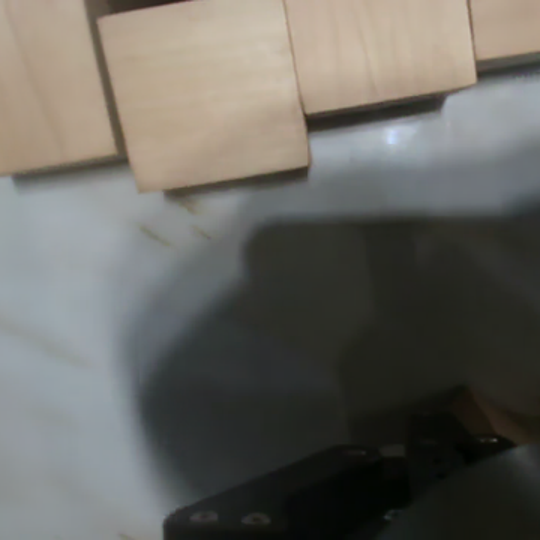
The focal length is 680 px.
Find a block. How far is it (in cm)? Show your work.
Position in the image: (198, 53)
Opposite edges: (119, 107), (295, 75)
Size in the image = sqrt((295 - 119)^2 + (107 - 75)^2) = 179 px
Physical size: about 4.9 cm
Depth = focal length * physical size / size in the image = 680 * 4.9 / 179 = 18.6 cm
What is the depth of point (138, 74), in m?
0.184
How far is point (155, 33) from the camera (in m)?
0.182
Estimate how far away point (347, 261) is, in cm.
24.3
